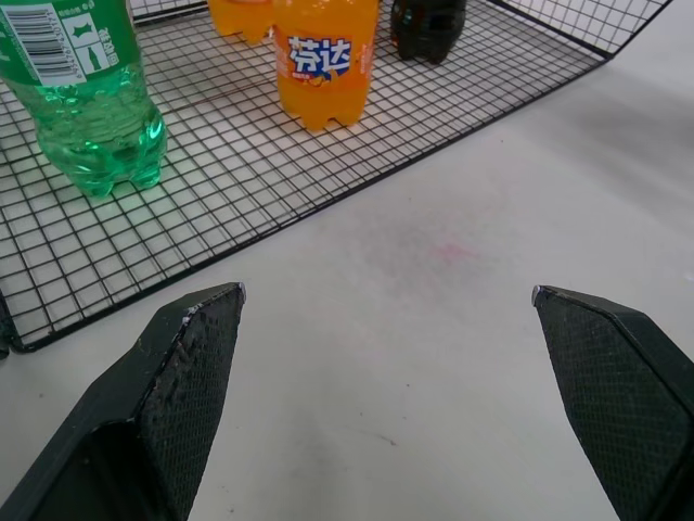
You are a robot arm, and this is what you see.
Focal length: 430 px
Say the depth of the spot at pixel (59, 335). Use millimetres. From the viewpoint of this photo, the spot at pixel (59, 335) is 183 mm away.
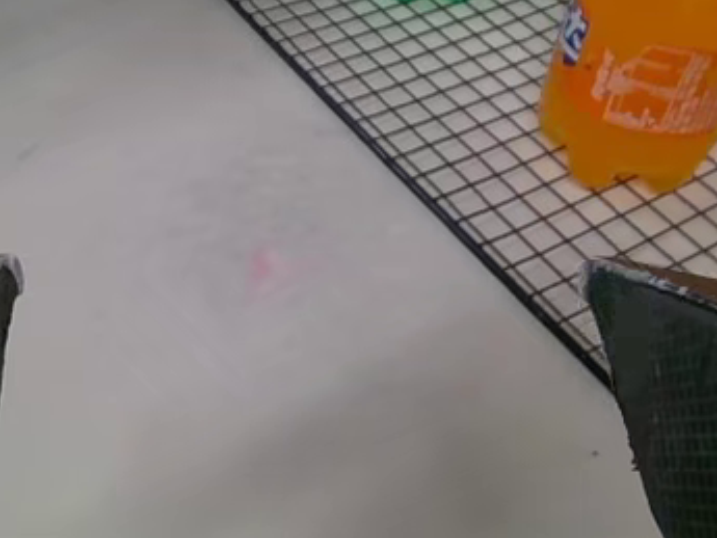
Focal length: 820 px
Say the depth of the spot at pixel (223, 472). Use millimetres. From the viewpoint of this photo, the spot at pixel (223, 472) is 223 mm away.
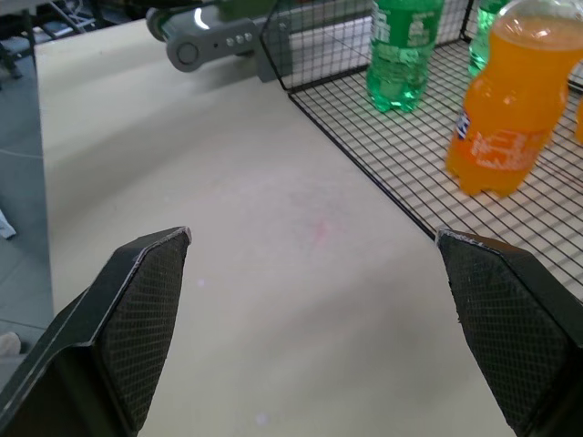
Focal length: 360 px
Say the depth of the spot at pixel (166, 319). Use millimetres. From the viewpoint of this photo, the spot at pixel (166, 319) is 82 mm away.
